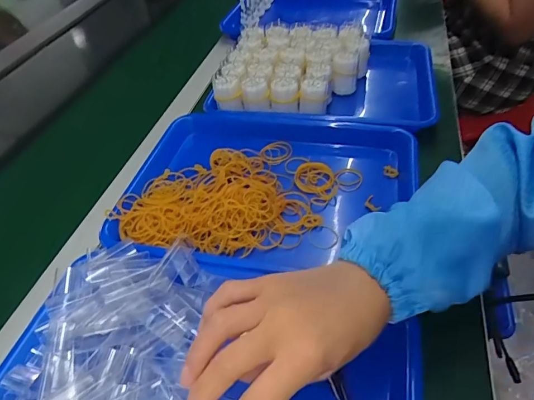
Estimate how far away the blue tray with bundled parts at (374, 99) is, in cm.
64.9
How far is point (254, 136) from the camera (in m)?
0.465
